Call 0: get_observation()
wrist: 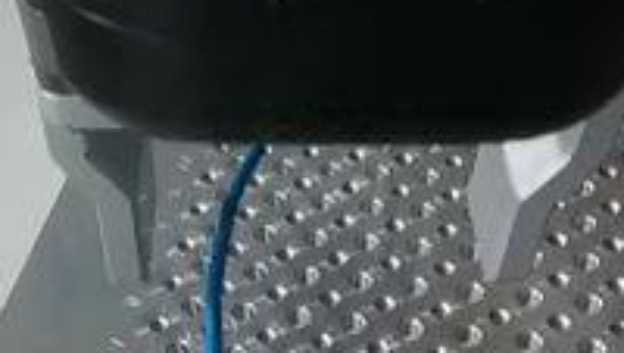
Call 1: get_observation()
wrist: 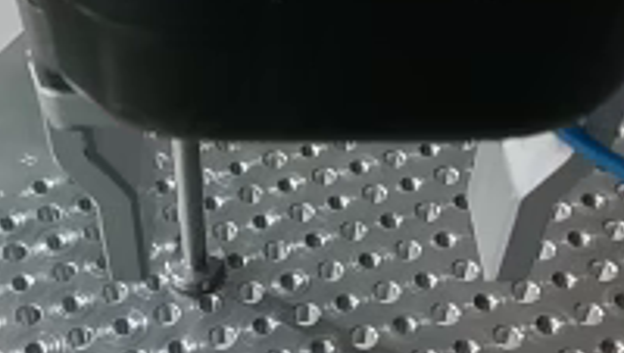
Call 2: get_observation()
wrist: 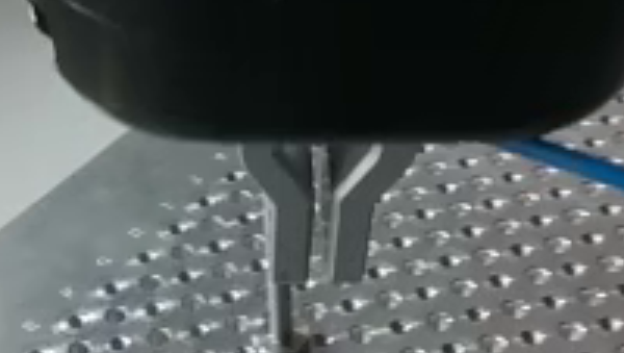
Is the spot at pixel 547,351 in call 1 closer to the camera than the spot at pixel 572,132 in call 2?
yes
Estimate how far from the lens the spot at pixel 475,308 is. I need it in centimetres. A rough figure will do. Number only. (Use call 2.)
35
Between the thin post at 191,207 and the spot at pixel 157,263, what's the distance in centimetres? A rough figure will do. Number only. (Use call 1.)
4
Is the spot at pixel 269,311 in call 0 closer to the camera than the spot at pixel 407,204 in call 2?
yes
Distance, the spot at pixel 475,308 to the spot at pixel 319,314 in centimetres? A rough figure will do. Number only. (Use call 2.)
6
